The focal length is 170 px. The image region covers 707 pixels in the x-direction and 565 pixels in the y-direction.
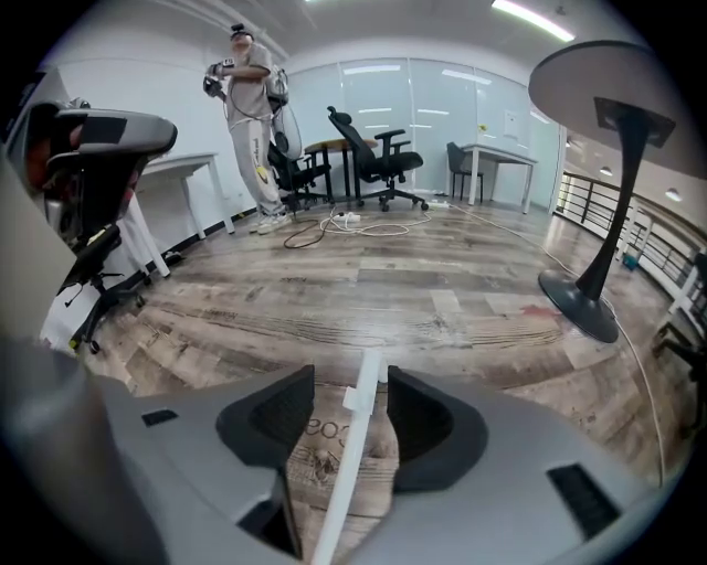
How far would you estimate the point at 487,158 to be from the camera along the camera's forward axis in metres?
1.69

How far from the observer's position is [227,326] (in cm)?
40.3

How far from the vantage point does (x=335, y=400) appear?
0.825 feet

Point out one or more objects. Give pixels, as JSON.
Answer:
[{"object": "standing person", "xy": [252, 123]}, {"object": "handle", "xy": [351, 443]}]

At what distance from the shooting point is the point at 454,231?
34.66 inches

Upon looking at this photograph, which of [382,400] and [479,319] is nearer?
[382,400]

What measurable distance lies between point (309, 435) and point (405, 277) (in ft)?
1.55

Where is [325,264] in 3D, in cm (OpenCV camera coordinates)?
(-10.6, -8.5, 62.9)

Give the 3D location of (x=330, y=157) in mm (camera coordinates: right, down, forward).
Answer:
(-360, -2107, 2300)

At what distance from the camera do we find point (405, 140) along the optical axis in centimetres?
204.9

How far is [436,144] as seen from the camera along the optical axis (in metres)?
1.99

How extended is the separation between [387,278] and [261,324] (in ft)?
1.28

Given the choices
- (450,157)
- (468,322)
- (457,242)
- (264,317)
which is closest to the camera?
(468,322)

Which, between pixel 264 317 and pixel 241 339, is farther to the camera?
pixel 264 317

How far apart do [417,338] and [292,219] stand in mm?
1460

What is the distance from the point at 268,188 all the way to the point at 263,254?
1.877ft

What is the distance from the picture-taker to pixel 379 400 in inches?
9.77

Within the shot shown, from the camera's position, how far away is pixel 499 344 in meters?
0.29
